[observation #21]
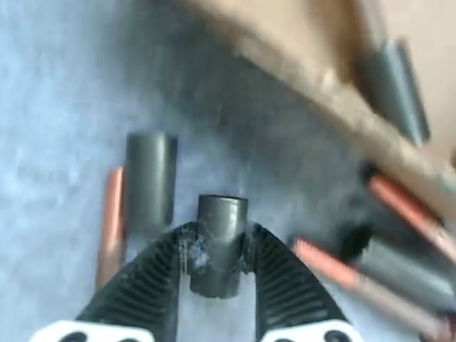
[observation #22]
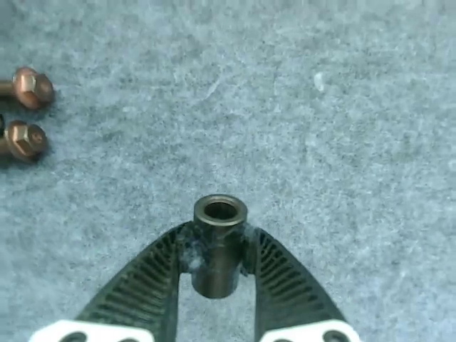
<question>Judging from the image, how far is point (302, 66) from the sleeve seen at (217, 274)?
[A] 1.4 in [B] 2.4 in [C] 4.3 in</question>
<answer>C</answer>
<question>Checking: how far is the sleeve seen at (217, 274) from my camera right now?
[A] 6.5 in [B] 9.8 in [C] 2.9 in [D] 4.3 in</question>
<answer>D</answer>
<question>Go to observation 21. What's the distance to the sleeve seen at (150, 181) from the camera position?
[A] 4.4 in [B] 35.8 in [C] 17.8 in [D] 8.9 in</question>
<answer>A</answer>
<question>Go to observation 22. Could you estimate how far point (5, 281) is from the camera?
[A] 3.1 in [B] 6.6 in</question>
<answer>B</answer>
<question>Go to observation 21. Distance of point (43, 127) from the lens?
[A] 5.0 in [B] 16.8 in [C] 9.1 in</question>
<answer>A</answer>
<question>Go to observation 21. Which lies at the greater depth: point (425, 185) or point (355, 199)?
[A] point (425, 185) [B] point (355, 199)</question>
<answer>B</answer>
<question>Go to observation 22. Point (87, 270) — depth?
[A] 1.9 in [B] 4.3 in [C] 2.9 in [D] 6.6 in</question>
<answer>D</answer>
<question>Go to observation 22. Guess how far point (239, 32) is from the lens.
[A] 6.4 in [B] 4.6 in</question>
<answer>A</answer>
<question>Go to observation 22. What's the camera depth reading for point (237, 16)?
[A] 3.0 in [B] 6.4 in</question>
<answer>B</answer>
